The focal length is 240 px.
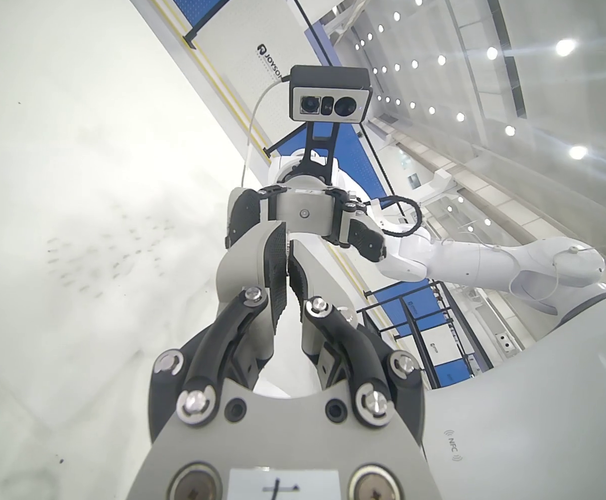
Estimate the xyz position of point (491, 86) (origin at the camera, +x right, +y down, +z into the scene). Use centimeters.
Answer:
(281.1, -242.1, 341.7)

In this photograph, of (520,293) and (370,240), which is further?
(520,293)

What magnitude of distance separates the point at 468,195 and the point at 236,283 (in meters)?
5.644

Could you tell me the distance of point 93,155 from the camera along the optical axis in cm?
23.5

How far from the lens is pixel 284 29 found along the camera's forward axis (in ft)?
6.762

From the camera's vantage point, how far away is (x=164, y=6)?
1989 millimetres

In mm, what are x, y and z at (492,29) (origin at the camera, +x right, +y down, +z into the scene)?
(2446, -2814, 2812)

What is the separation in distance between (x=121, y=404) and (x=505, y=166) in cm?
544.2

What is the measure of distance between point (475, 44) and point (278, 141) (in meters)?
3.238

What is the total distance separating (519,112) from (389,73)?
130.87 inches

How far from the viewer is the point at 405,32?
4303 millimetres

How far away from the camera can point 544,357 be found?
0.338 metres

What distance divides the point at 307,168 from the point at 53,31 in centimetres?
35.3

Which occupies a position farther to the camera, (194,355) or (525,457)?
(525,457)

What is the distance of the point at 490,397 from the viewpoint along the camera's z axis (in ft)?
1.134

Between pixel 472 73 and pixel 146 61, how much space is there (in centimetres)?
494.0

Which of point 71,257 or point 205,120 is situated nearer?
point 71,257

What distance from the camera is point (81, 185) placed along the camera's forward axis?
213mm

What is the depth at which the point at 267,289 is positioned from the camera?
0.337ft

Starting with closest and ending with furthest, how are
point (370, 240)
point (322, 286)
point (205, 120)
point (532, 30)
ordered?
1. point (322, 286)
2. point (370, 240)
3. point (205, 120)
4. point (532, 30)

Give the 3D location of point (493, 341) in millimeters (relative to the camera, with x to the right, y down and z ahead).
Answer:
(3046, 1464, 3841)

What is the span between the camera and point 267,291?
0.334ft

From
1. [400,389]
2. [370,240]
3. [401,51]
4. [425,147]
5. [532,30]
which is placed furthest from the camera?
[425,147]
